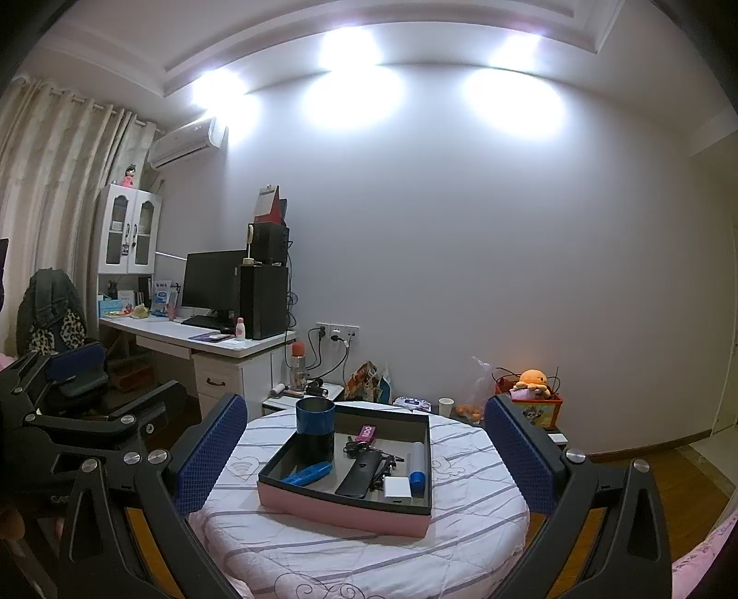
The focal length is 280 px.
Q: Can you tell how far the white block at pixel (398, 487) is from the camera? Use centimeters.
A: 36.2 cm
Q: whats closer to the camera the pink-sided box at pixel (341, 508) or the pink tag at pixel (367, 431)
A: The pink-sided box
Q: How far away from the viewer does the spot at pixel (550, 354) sit? Use centimeters.
A: 123.1 cm
Q: Depth estimate for the striped white cloth at pixel (466, 544), please. Use centimeters.
A: 24.6 cm
Q: Less than 20 cm between the lens and the black remote at pixel (362, 470)?
A: No
Q: How far is the spot at pixel (304, 395) from where the picture was taken? Use centimeters.
A: 137.5 cm
Q: closer to camera: the spot at pixel (252, 108) or the spot at pixel (511, 384)?
A: The spot at pixel (511, 384)
